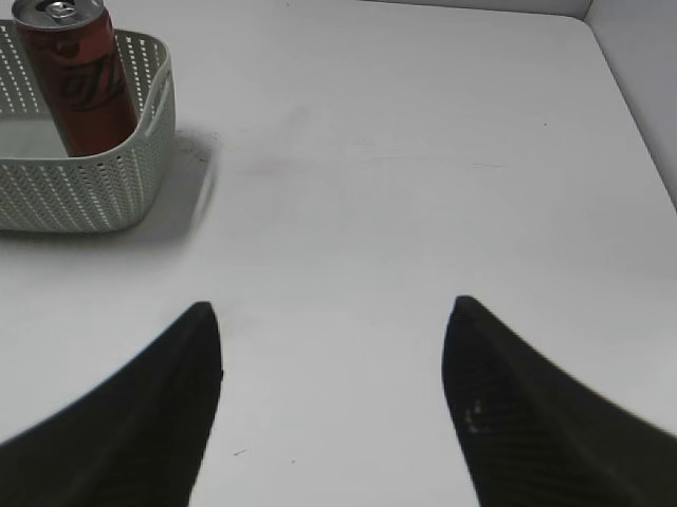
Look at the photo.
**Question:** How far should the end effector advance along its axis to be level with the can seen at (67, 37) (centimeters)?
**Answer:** 22.7 centimeters ahead.

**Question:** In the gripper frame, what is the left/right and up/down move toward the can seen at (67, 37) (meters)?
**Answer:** The sideways and vertical offset from the gripper's axis to the can seen at (67, 37) is 0.151 meters to the left and 0.052 meters up.

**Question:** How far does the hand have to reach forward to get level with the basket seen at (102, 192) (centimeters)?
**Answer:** I'd say 22.1 centimeters.

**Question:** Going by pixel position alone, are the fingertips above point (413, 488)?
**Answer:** Yes.

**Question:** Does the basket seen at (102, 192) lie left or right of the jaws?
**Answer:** I'd say left.

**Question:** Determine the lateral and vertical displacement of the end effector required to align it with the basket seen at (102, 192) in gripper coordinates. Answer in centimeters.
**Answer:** To line the gripper up with the basket seen at (102, 192) in its own frame, it should move 14.6 centimeters to the left and 4.1 centimeters down.

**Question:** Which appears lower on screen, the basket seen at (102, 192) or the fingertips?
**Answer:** In the camera image, the fingertips appear lower than the basket seen at (102, 192).

